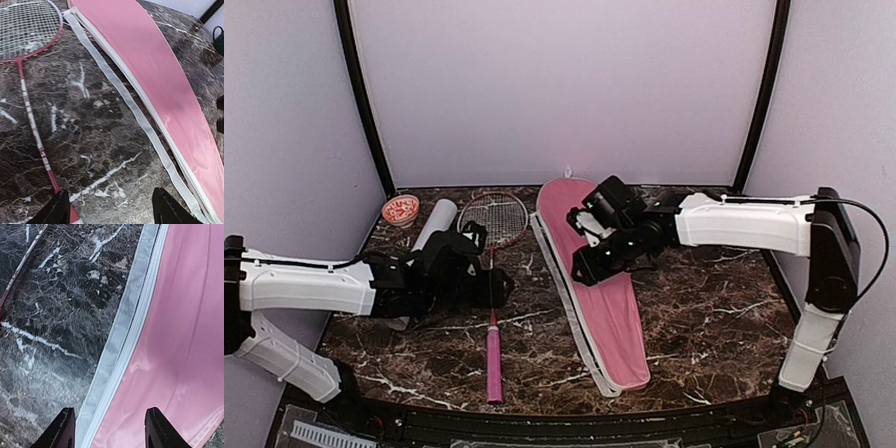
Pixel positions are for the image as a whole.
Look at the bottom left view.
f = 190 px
Prompt: Going by the picture from the wrist, should the gripper shift up or shift down to point at the cover at pixel (211, 311)? Answer in a sentence.
Response: In my own camera frame, to point at the cover at pixel (211, 311) I have to go up.

Prompt: If I'm looking through this camera, how far away is the cover at pixel (211, 311)? Roughly is fine. Answer in a sentence.
Response: The depth of the cover at pixel (211, 311) is 18 cm.

Prompt: In this wrist-cam shot, is the cover at pixel (211, 311) on the left or the right side of the fingers? Answer in a sentence.
Response: Aligning the TCP with the cover at pixel (211, 311) requires a shift to the right.

